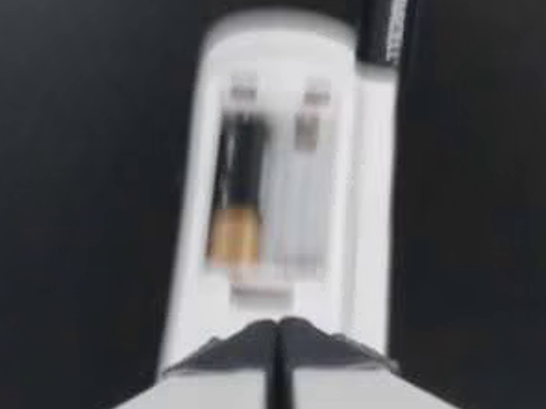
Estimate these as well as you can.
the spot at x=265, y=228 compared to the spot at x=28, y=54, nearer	The spot at x=265, y=228.
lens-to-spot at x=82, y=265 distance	32 centimetres.
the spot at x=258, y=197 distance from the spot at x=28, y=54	9 centimetres.
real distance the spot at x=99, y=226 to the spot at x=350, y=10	10 centimetres.
